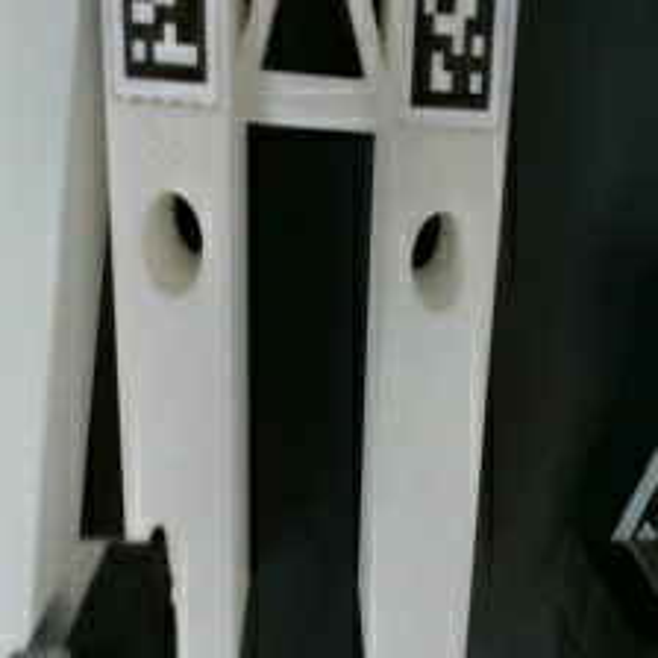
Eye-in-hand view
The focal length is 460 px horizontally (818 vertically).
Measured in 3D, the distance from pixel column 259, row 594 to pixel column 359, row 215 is 9 cm.
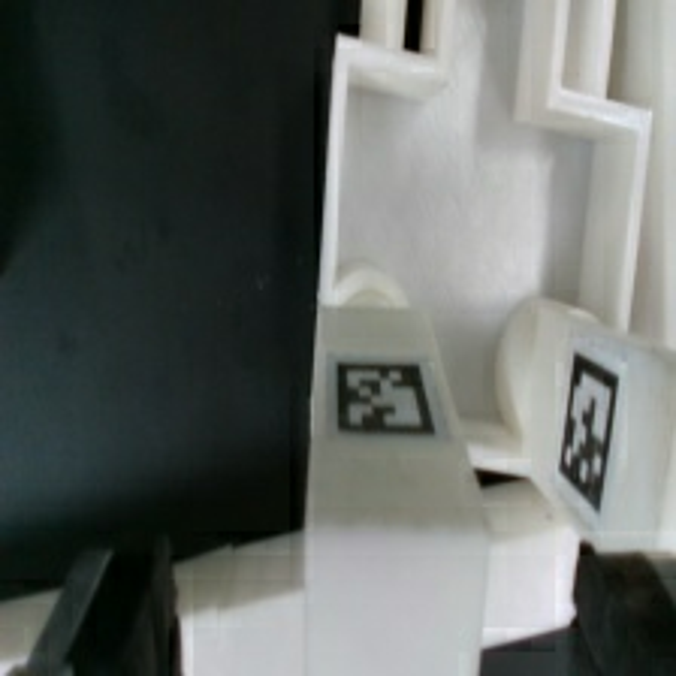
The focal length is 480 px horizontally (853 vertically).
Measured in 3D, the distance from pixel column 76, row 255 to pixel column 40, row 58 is 4 cm.
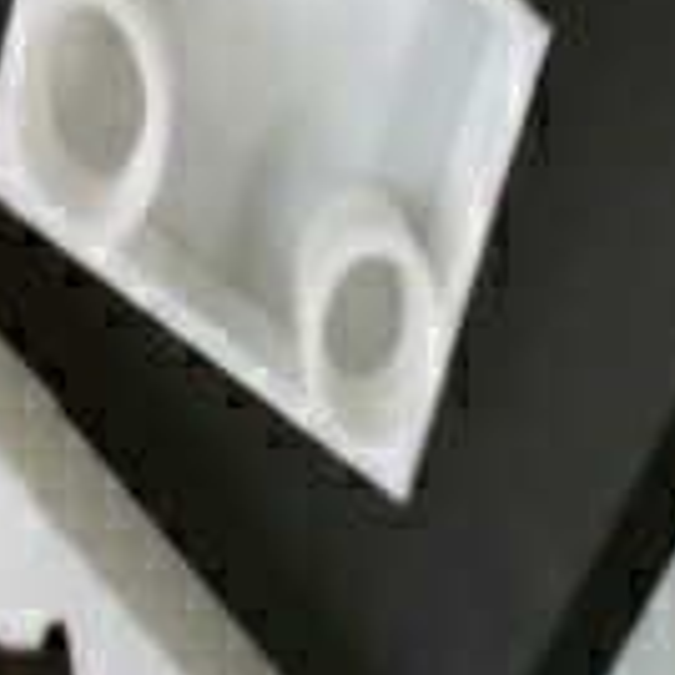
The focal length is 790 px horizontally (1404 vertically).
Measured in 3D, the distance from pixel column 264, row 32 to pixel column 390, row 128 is 3 cm.
